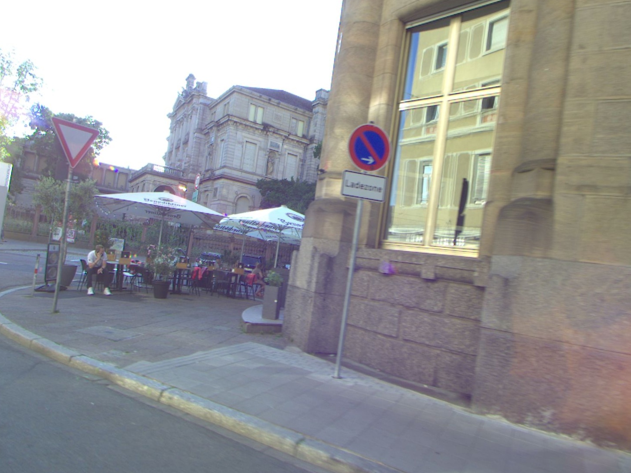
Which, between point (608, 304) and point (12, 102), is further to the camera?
point (12, 102)

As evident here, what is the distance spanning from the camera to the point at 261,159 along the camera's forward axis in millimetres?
42668

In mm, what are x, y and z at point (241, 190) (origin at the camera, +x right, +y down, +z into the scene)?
(-7160, -4295, 41608)

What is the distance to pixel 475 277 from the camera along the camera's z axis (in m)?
5.52

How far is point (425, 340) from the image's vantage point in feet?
19.0

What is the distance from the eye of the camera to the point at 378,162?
220 inches

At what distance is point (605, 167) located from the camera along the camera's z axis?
15.3 feet

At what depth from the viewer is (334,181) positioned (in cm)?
717

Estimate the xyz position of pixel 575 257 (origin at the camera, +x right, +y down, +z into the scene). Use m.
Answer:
(2.77, 0.22, 4.66)

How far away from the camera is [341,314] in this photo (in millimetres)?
6907

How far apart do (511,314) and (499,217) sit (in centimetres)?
132

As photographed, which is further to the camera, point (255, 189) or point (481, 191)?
point (255, 189)

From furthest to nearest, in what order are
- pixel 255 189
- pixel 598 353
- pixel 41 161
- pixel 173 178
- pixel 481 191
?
pixel 41 161
pixel 173 178
pixel 255 189
pixel 481 191
pixel 598 353

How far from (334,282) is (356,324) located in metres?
0.72

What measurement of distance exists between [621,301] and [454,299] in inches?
71.0

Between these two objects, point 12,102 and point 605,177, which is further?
point 12,102

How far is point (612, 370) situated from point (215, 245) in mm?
37914

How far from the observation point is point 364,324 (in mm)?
6504

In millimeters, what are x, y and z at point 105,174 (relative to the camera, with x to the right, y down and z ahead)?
(-36536, -10284, 74374)

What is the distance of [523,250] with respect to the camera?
16.1 feet

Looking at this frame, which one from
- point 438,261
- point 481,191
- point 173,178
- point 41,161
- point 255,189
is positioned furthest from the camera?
point 41,161

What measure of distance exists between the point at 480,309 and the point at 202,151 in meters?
45.1

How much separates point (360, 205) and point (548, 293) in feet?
10.8
